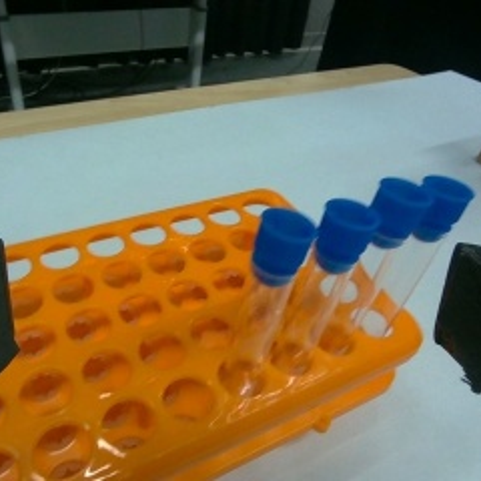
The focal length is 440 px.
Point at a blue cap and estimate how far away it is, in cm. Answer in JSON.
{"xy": [349, 225], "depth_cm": 12.5}
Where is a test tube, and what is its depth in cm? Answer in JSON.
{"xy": [287, 229], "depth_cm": 12.1}
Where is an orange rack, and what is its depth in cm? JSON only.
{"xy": [109, 405], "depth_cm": 15.2}
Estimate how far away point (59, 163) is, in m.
0.358
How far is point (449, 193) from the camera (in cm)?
14.4
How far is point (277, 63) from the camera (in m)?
2.446
